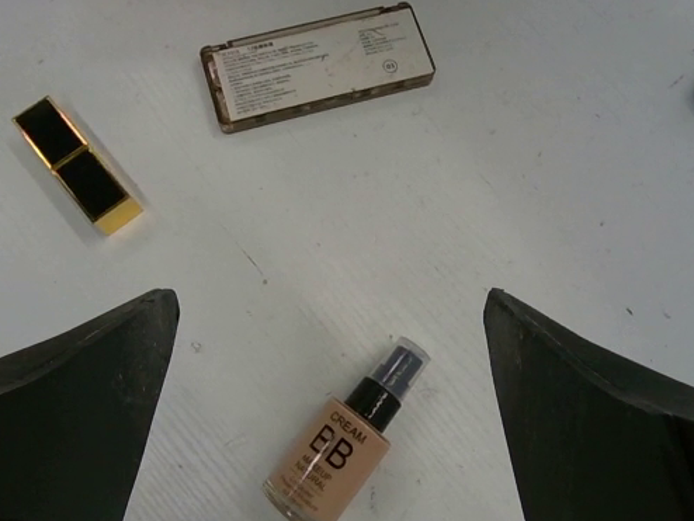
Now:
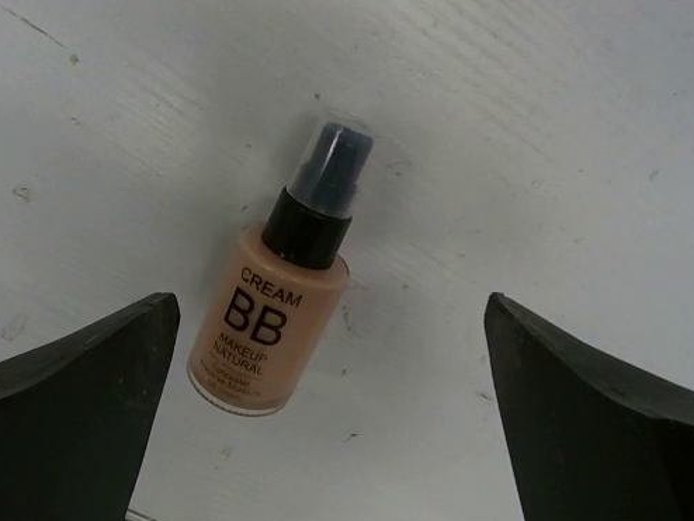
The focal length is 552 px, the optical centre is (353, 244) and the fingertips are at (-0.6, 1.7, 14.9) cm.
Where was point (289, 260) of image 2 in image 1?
[362, 415]
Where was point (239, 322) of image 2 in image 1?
[320, 447]
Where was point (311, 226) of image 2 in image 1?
[380, 396]
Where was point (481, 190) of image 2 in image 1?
[478, 420]
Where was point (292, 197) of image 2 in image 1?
[371, 378]
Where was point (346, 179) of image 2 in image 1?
[404, 378]
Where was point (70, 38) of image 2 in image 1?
[267, 271]
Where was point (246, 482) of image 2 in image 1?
out of view
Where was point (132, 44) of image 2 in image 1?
[299, 283]
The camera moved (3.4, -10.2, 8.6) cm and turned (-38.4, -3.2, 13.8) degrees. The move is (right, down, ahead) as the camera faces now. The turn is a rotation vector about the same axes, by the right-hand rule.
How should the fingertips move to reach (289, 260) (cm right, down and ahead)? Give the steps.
Match in image 1: (362, 415)
Lens distortion: small
Without the rotation = (362, 415) rotated by (38.4, 3.2, -13.8) degrees = (389, 22)
Shift in y = 22 − 260 = -238 px
Pixels from centre = 22 − 244 = -222 px
Depth = (focal length × move down − pixels from centre × move ahead) / shift = (552 × (-10.2) − (-222) × 8.6) / (-238) = (-5630.4 − (-1909.2)) / (-238) = -3721.2 / (-238) = 15.6 cm
Right of the camera = (x − centre x) × depth / focal length = (289 − 353) × 15.6 / 552 = -1.8 cm
Down from the camera = (y − centre y) × depth / focal length = (260 − 244) × 15.6 / 552 = 0.5 cm
From the fingertips = (right, down, depth) − fingertips = (-1.8, 0.5, 15.6) − (-0.6, 1.7, 14.9) = (-1.2, -1.2, 0.7) cm
Between the fingers? maybe
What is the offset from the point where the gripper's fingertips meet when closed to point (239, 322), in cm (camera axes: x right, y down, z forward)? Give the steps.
Match in image 1: (320, 447)
Lens distortion: small
Without the rotation = (320, 447) rotated by (38.4, 3.2, -13.8) degrees = (355, 64)
Shift in y = 64 − 322 = -258 px
Pixels from centre = 64 − 244 = -180 px
Depth = (focal length × move down − pixels from centre × move ahead) / shift = (552 × (-10.2) − (-180) × 8.6) / (-258) = (-5630.4 − (-1548)) / (-258) = -4082.4 / (-258) = 15.8 cm
Right of the camera = (x − centre x) × depth / focal length = (239 − 353) × 15.8 / 552 = -3.3 cm
Down from the camera = (y − centre y) × depth / focal length = (322 − 244) × 15.8 / 552 = 2.2 cm
From the fingertips = (right, down, depth) − fingertips = (-3.3, 2.2, 15.8) − (-0.6, 1.7, 14.9) = (-2.7, 0.5, 0.9) cm
Between the fingers? maybe
